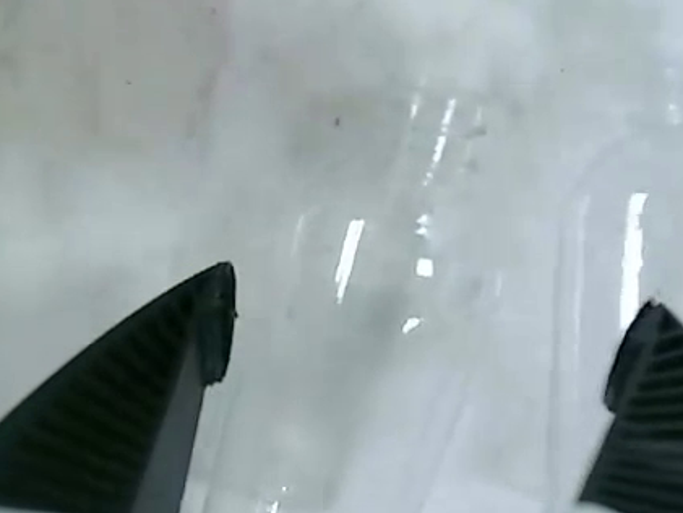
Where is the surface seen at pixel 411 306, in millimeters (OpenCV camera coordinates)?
(15, 11, 165)

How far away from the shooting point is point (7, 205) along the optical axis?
6.00 inches

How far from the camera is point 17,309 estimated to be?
16.2cm

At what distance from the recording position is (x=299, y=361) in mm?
169

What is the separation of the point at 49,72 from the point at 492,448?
0.424 ft

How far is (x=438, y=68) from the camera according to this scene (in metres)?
0.146

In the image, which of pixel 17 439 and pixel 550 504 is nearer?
pixel 17 439

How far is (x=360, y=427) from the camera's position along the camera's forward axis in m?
0.176

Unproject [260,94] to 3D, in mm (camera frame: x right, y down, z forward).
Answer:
(-16, -33, 146)

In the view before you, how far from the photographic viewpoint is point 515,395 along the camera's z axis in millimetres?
174

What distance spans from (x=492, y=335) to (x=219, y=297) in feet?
0.223

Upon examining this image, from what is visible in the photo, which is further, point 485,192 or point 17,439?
point 485,192

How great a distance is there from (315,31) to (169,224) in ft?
0.167

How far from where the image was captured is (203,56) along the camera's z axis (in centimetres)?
14.2

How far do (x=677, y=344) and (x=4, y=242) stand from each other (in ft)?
0.428

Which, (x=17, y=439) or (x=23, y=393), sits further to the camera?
(x=23, y=393)

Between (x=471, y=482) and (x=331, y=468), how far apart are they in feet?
0.108

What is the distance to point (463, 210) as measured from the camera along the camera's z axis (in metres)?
0.157

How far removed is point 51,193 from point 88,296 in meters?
0.025

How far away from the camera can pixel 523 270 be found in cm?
16.2

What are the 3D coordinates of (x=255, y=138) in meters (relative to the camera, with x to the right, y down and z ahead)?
(-0.018, -0.024, 0.149)
